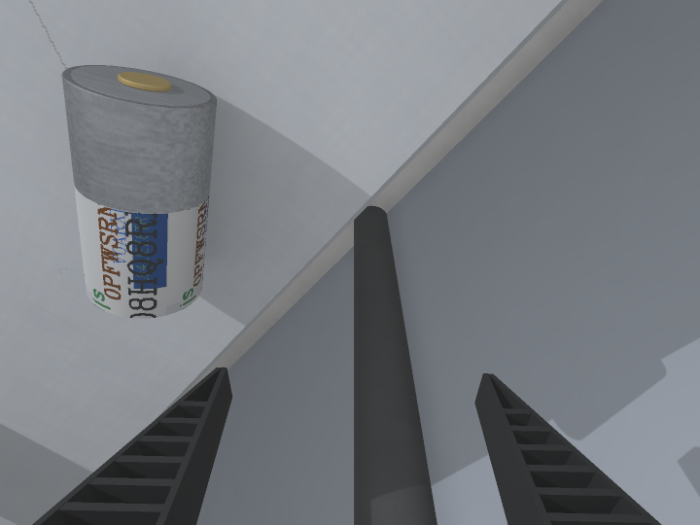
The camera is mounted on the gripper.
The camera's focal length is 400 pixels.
1. What's the z-distance of pixel x=414, y=195 from the camera?
932 mm from the camera.
2. what is distance of pixel x=572, y=51 to the camera
745 mm.
3. whats closer to the camera pixel x=501, y=162 or the battery at x=140, y=186
I'd say the battery at x=140, y=186.
4. Roughly how much farther back than pixel x=619, y=69 is pixel x=310, y=310?
431 mm farther.
5. Between pixel x=52, y=293 and pixel x=544, y=272, which is further from where the shot was taken?
Pixel x=544, y=272 sits farther back.
6. Not the pixel distance, the real one: how far is the battery at x=140, y=186 from pixel x=501, y=162?
It comes to 712 mm.
7. I need the actual distance from pixel x=544, y=272 to pixel x=52, y=293, not the on-screen one.
Close to 477 mm.
